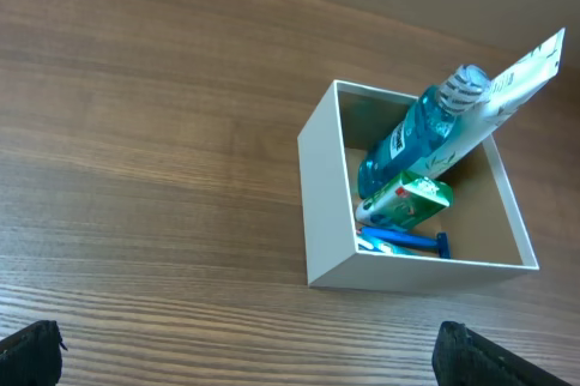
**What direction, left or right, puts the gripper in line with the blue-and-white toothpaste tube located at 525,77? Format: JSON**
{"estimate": "right"}

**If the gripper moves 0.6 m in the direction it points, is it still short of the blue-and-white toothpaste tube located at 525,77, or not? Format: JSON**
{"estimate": false}

